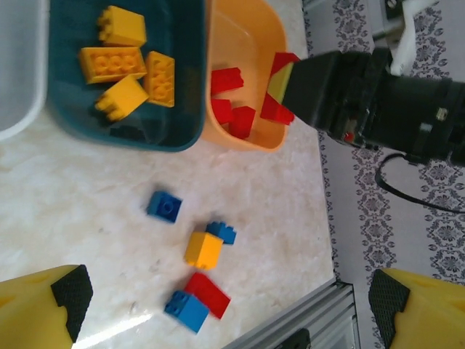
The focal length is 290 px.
Query: Does the yellow brick near (204, 249) measure less than 0.08 m from side to side?
Result: Yes.
Query: Teleop here, how wide is the small blue brick near (163, 207) so I can set the jaws?
Result: Somewhere near 0.037 m.
Query: Find the distance between the dark teal dish near (175, 22) and the yellow brick near (204, 249).
Result: About 0.308 m apart.
